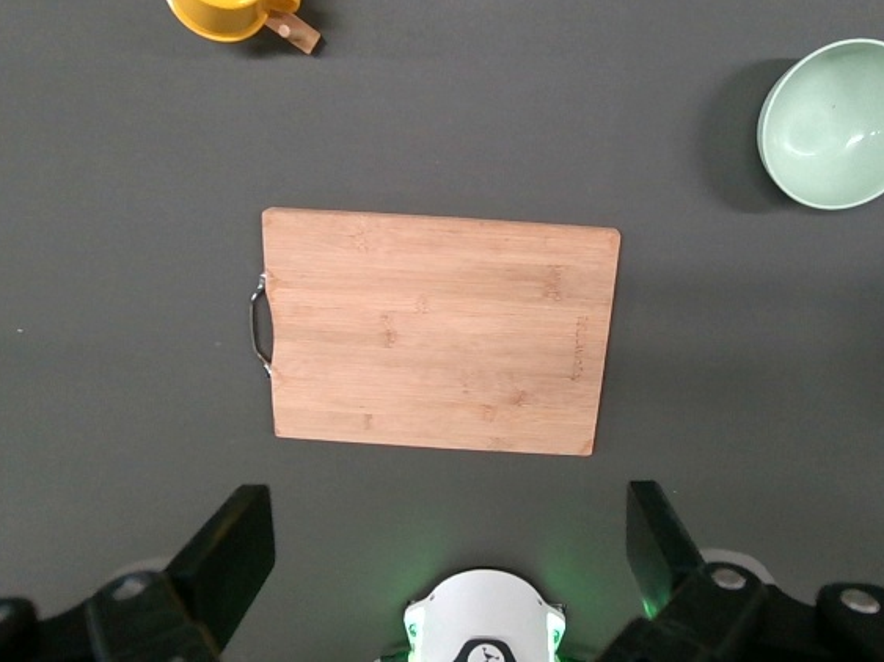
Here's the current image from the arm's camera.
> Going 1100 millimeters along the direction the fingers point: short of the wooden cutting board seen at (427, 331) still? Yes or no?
no
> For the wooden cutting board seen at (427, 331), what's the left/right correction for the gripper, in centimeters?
left by 5.1
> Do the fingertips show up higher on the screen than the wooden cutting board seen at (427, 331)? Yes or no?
no
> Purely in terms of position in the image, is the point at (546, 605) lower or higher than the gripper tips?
lower
